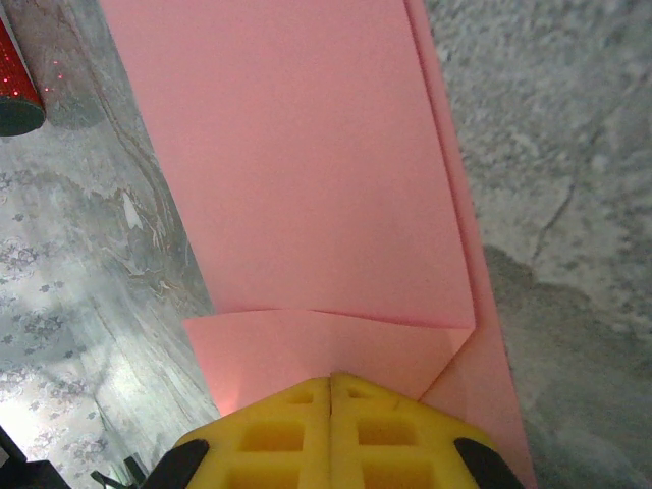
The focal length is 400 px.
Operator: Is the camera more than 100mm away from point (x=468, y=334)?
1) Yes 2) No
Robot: 2
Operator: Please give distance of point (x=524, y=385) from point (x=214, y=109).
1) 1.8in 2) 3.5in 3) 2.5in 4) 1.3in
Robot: 2
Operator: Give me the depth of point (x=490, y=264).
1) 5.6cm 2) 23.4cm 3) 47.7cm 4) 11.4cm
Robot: 1
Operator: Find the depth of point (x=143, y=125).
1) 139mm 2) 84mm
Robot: 1
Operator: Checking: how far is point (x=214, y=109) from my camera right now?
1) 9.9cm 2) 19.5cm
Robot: 1
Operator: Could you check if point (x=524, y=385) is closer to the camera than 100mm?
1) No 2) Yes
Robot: 2
